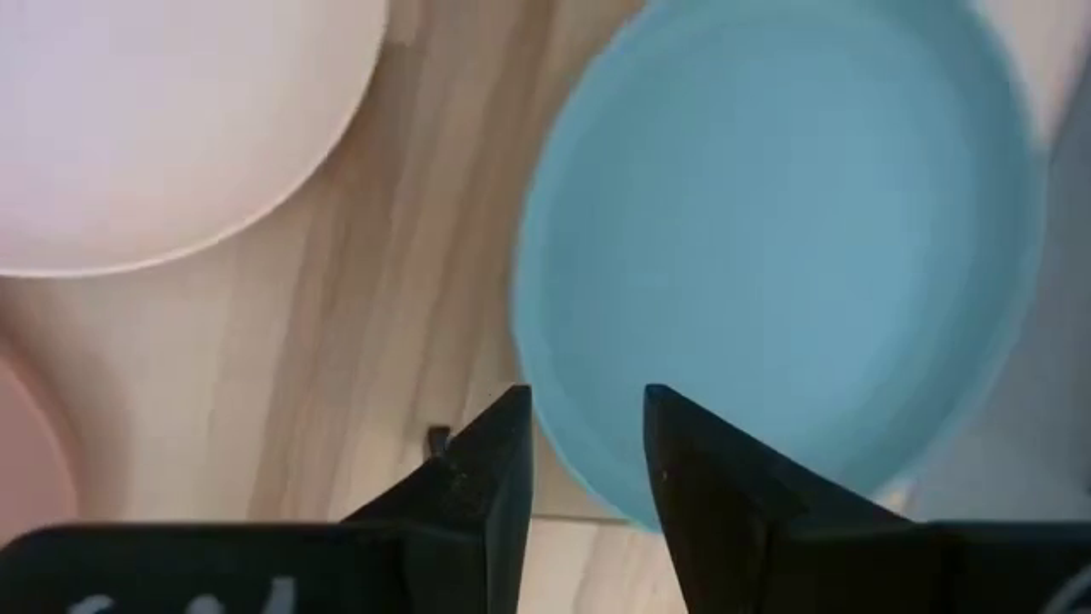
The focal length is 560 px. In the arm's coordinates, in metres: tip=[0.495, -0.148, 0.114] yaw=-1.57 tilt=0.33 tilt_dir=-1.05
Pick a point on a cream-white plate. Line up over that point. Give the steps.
Cream-white plate: at (154, 103)
Spot straight below the gripper: (488, 306)
Gap right in the picture ≈ -0.103 m
Gap up in the picture ≈ 0.068 m
Picture right, in the arm's axes = (cos(yaw), sin(yaw)) = (cos(-1.57), sin(-1.57)) = (0.001, -1.000)
Picture up, in the arm's axes = (-sin(yaw), cos(yaw)) = (1.000, 0.001)
Move = gap right × picture right + gap up × picture up = -0.103 × (0.001, -1.000) + 0.068 × (1.000, 0.001) = (0.068, 0.103) m
New position = tip + move = (0.495, -0.148) + (0.068, 0.103) = (0.563, -0.045) m
Length of the move = √(0.068² + 0.103²) = 0.123 m
Lined up before the move (within 0.02 m)? 0.123 ≥ 0.02, so no
